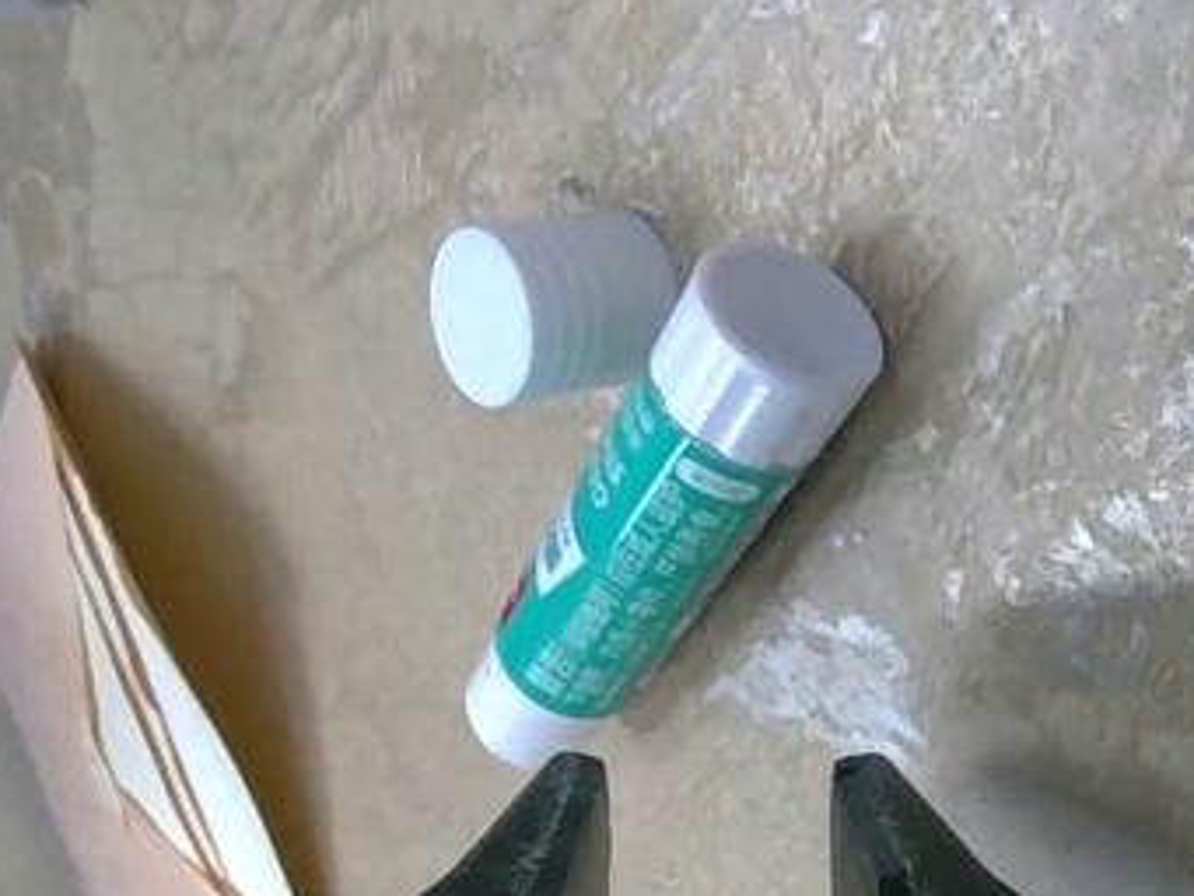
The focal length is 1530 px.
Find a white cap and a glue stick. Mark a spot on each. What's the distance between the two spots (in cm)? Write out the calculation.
White cap: at (558, 285), depth ≈ 16.0 cm
Glue stick: at (765, 365), depth ≈ 13.8 cm
Gap in the image plane ≈ 2.4 cm
Depth gap = 16.0 − 13.8 = 2.2 cm
Total distance = √(gap in the image plane² + depth gap²) = √(2.4² + 2.2²) = 3.3 cm
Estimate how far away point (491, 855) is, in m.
0.13
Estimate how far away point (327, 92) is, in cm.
21.5
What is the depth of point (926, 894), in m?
0.11
